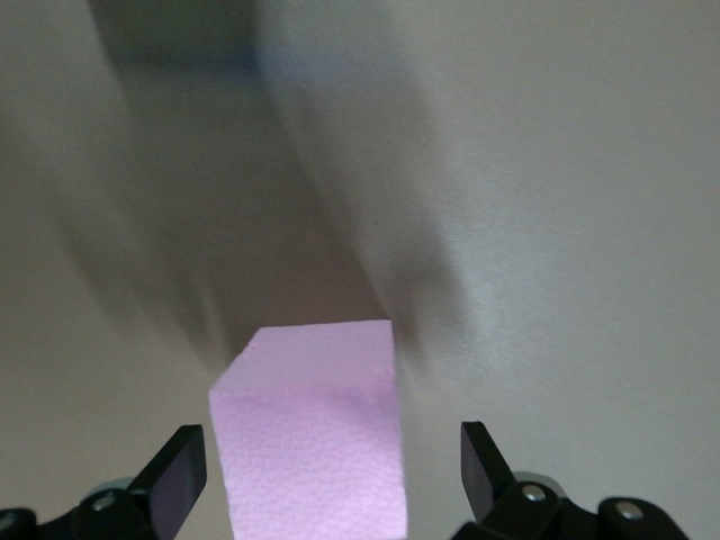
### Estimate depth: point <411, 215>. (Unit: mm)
184 millimetres.

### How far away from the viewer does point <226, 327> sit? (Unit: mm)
197 millimetres.

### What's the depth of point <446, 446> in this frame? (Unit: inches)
8.2 inches.

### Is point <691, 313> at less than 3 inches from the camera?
No.

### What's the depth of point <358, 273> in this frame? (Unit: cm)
19.0 centimetres.

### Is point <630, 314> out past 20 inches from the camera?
No.

